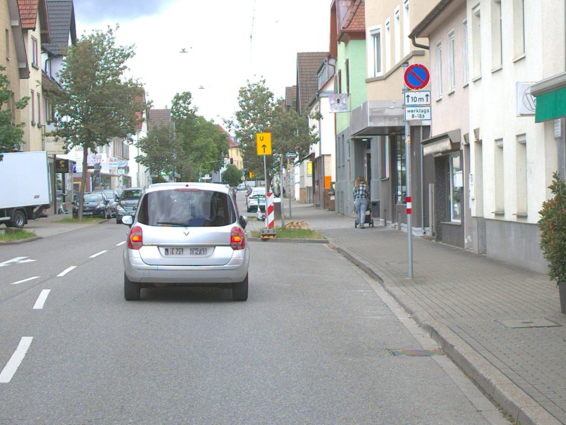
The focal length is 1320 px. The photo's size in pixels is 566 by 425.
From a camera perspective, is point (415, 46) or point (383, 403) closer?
point (383, 403)

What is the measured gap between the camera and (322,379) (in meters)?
10.6

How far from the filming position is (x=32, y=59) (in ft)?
215

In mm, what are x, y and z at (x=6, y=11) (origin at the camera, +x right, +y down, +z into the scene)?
(-12124, -8773, 57889)

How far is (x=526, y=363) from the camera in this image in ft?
35.6

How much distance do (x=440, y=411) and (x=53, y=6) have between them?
66.1 m

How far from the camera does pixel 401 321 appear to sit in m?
15.3

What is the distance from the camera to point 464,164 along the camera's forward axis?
31.3m

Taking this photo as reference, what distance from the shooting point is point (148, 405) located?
368 inches

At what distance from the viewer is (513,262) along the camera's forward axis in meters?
23.0

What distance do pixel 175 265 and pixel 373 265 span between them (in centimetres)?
922

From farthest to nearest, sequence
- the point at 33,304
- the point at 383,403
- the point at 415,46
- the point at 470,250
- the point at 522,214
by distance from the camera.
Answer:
the point at 415,46 → the point at 470,250 → the point at 522,214 → the point at 33,304 → the point at 383,403

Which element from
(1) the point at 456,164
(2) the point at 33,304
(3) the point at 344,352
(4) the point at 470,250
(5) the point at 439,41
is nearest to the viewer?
(3) the point at 344,352

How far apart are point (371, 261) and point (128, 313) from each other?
1076 centimetres

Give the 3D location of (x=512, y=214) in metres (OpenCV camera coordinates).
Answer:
(3.98, 0.03, 23.04)

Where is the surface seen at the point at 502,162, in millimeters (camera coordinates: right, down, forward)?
(3973, -903, 24068)

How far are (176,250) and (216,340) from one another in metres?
3.50

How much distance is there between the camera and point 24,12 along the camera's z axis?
6354cm

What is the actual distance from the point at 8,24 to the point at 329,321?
47.9 m

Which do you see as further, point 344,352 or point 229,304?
point 229,304

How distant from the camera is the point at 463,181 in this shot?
1226 inches

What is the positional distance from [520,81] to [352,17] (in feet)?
127

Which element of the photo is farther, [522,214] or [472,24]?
[472,24]
